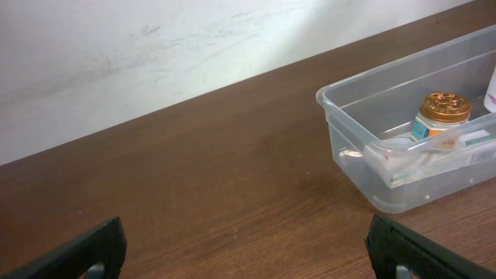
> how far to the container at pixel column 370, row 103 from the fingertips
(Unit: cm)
28
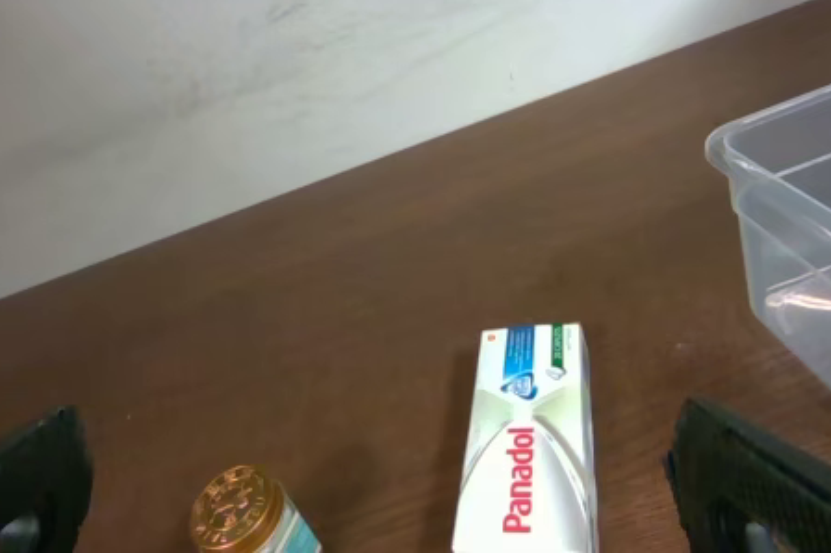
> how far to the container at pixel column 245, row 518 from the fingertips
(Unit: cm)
16
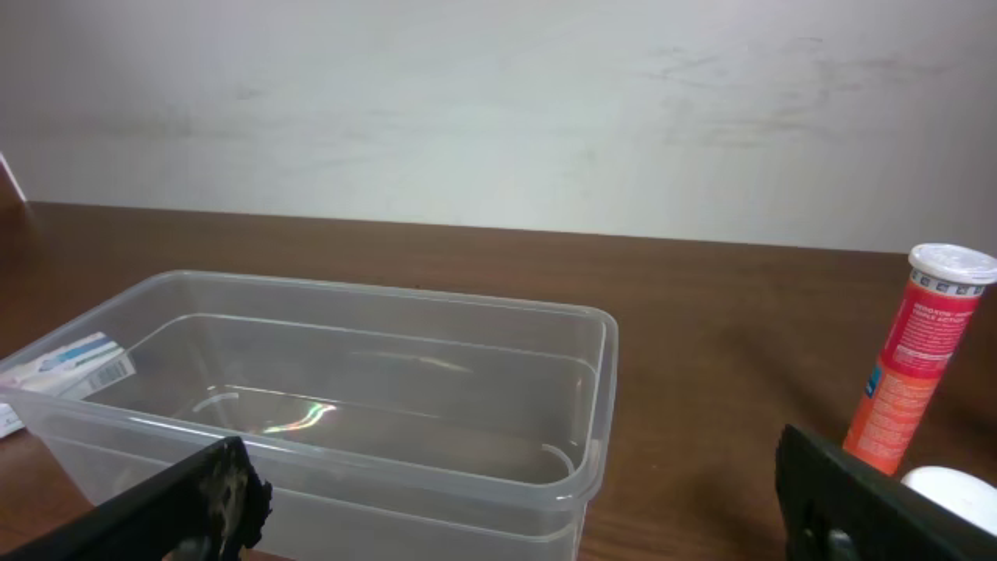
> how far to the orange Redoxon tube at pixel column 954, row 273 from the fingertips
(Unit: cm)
25
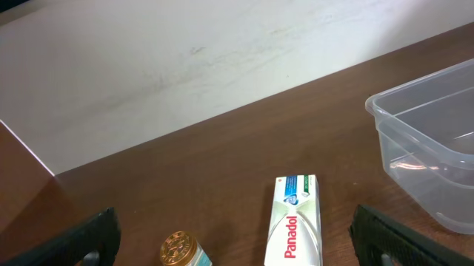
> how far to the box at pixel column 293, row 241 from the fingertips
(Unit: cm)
17
